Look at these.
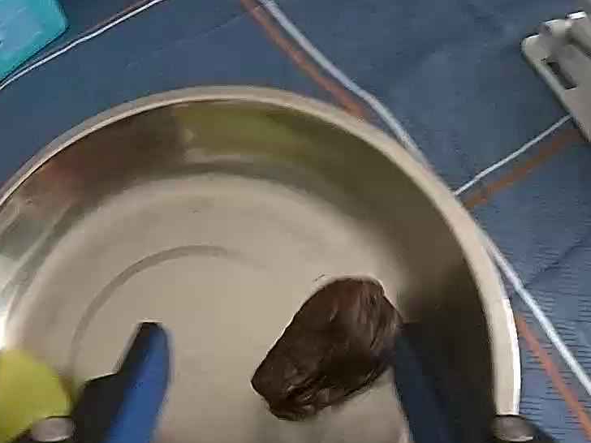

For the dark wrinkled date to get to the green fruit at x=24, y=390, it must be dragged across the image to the left.
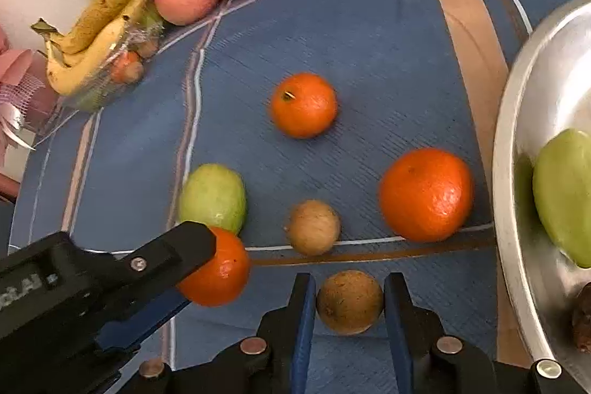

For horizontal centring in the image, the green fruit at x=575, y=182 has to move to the left.
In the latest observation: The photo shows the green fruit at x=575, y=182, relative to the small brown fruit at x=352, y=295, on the right.
